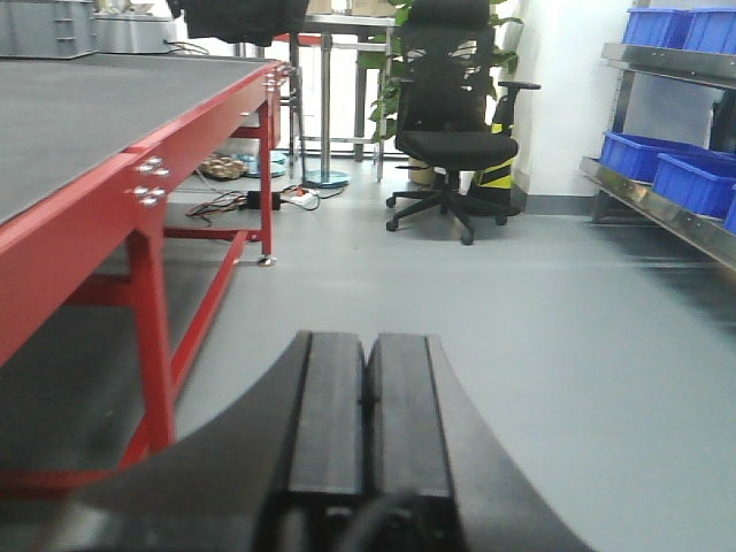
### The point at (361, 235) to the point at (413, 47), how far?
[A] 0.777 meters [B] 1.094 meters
B

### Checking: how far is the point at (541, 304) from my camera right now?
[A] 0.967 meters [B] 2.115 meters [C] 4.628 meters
B

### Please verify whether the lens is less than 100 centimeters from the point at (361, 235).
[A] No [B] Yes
A

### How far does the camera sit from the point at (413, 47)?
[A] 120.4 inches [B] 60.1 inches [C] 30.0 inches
A

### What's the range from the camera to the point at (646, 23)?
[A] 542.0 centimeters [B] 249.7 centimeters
B

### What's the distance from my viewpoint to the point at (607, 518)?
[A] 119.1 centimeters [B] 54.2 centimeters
A

